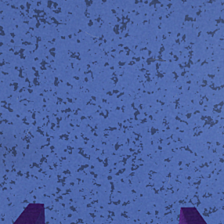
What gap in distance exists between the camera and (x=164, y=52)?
18.4cm

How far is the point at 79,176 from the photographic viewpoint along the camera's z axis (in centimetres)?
20.5

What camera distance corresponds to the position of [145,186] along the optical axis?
0.677 feet

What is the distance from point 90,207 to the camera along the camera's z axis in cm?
21.1

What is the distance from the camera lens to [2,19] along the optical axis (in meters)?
0.181

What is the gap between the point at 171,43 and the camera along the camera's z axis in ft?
0.599

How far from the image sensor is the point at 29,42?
7.24 inches

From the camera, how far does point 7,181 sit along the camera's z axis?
20.7 cm

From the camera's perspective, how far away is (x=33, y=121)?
7.71 inches
